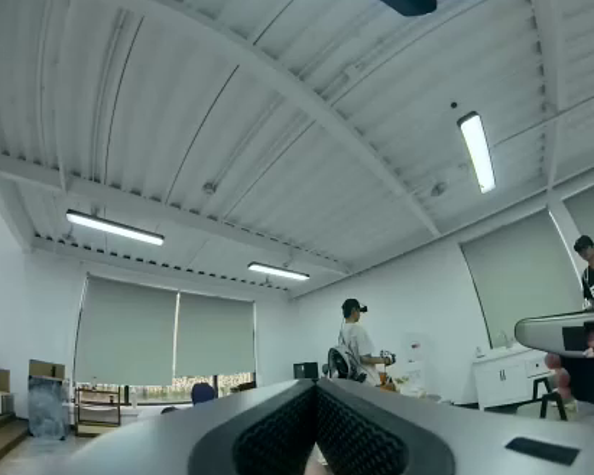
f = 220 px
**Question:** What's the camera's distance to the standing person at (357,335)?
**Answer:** About 180 cm

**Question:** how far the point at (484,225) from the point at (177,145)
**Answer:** About 412 cm

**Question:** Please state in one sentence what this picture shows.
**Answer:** The picture is a wide-angle view, looking upward past a gripper, of a white room with a ribbed ceiling, lit light fixtures, shaded windows and a few people.

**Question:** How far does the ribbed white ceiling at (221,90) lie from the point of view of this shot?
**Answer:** About 144 cm

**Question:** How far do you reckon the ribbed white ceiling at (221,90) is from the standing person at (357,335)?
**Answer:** About 229 cm

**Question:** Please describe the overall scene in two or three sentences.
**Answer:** The scene is a bright indoor room with white walls, a ribbed white ceiling with beams, and several elongated lights that are switched on. Grey-green shades cover most of the windows, and a person in a light shirt and dark headgear stands near the centre while another person is partly visible at the right edge. Parts of a gripper with dark textured surfaces fill the bottom of the view, and a white cabinet stands against the wall on the right.

